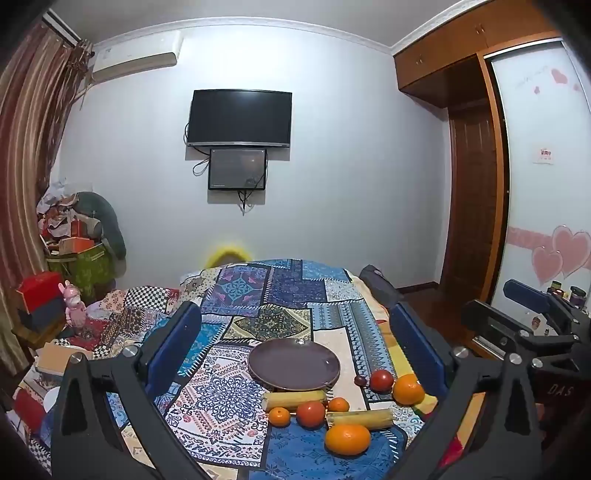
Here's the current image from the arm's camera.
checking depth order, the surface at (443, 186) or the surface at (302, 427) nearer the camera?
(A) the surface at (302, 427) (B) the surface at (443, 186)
(A)

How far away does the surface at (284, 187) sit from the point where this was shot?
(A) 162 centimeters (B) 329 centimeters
(A)

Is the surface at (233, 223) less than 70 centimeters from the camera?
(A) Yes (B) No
(B)

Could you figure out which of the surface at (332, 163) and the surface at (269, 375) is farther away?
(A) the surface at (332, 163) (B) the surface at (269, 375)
(A)

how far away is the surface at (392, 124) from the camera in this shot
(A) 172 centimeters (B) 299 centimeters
(A)

